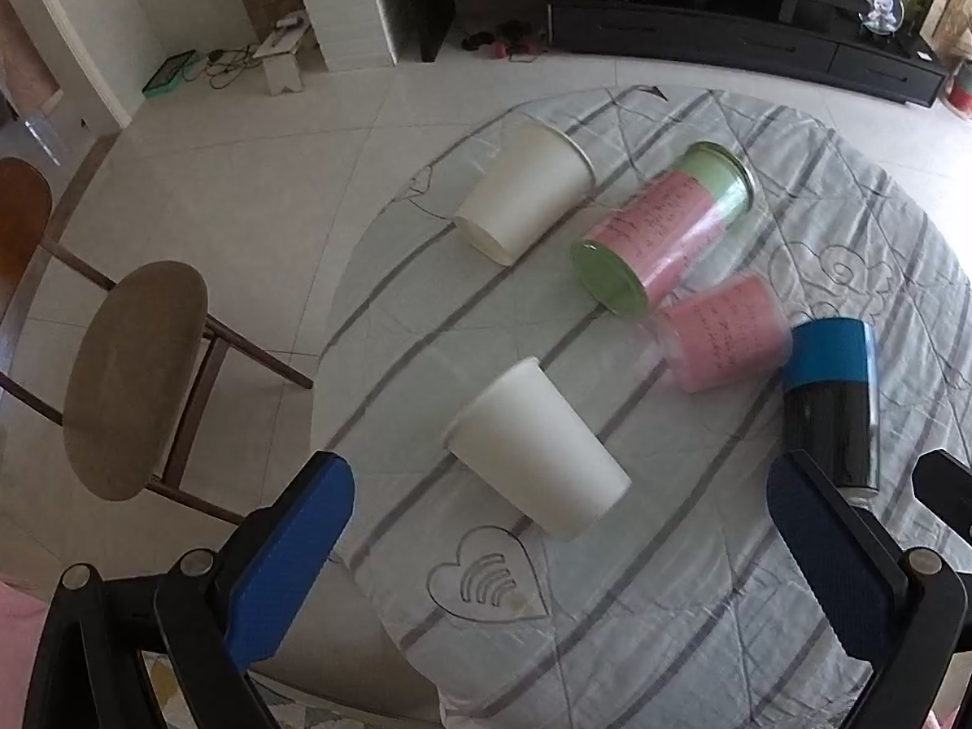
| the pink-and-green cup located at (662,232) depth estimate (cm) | 30 |
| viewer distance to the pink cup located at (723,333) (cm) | 28 |
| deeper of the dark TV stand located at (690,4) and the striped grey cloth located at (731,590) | dark TV stand |
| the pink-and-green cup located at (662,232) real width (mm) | 56 |
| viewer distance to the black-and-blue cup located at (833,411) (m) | 0.25 |
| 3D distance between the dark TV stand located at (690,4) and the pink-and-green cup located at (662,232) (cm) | 152 |
